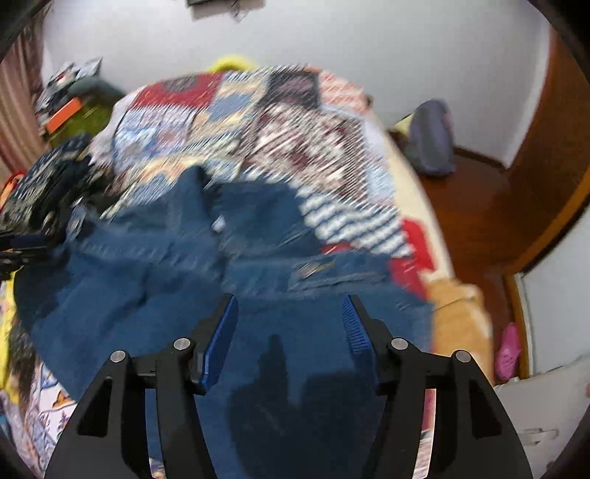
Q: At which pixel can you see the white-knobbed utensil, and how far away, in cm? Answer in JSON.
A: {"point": null, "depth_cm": null}
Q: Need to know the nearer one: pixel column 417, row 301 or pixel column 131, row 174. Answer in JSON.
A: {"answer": "pixel column 417, row 301"}
